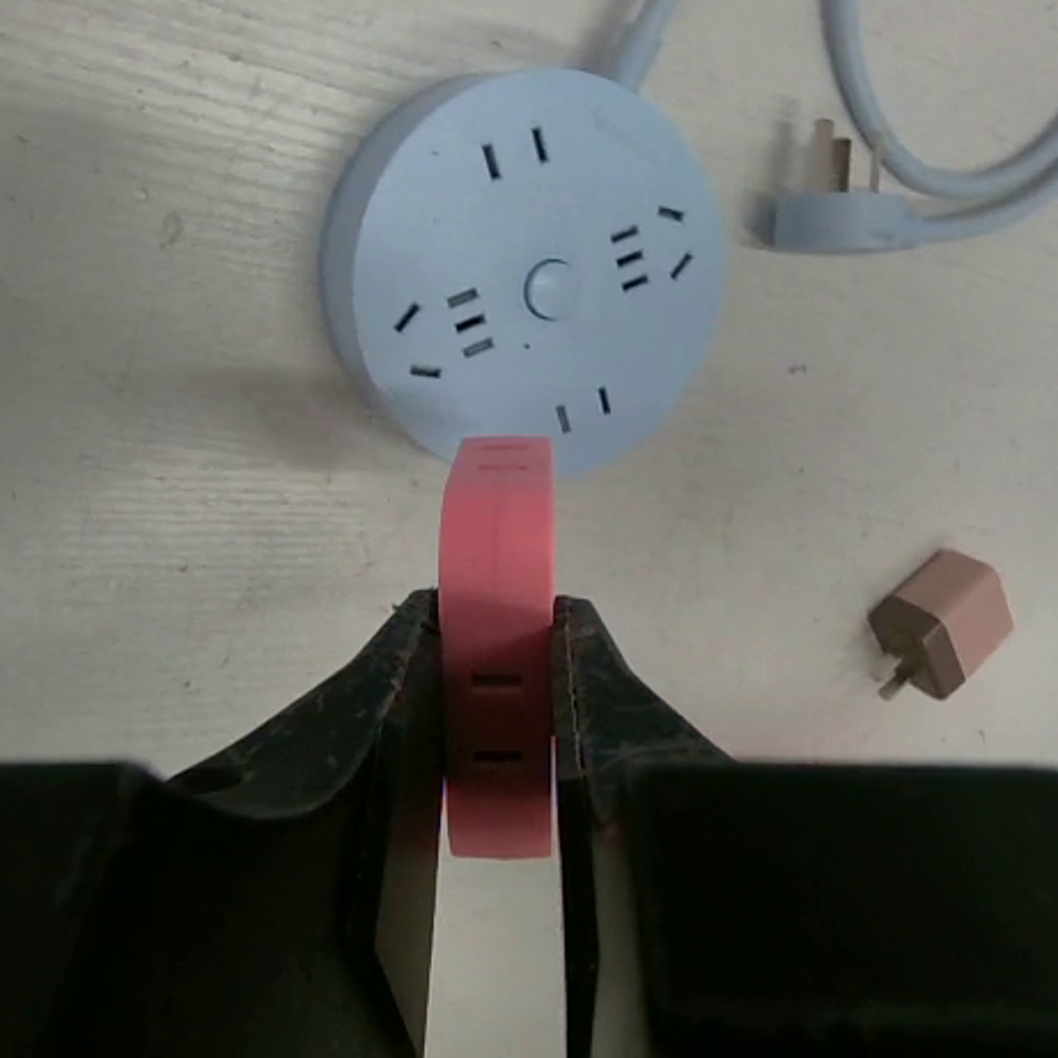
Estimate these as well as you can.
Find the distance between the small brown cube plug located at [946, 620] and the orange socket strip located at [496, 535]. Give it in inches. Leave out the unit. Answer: 10.5
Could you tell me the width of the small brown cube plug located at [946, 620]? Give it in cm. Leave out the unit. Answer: 5.3
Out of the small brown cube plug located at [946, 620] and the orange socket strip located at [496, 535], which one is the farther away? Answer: small brown cube plug
